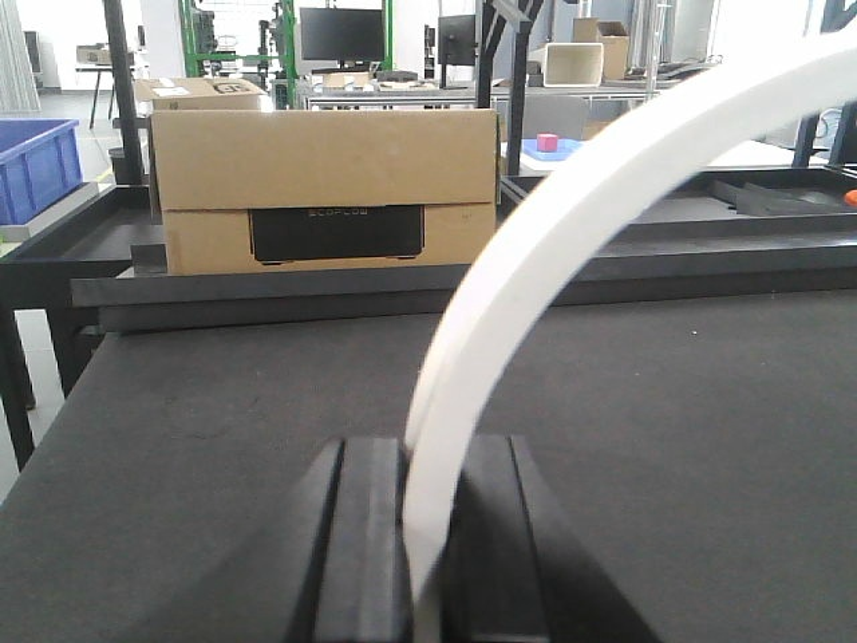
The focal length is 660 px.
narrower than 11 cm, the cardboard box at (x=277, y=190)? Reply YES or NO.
NO
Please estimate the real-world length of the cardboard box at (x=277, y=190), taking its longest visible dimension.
Best guess, 44.8 cm.
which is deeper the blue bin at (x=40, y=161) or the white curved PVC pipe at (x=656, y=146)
The blue bin.
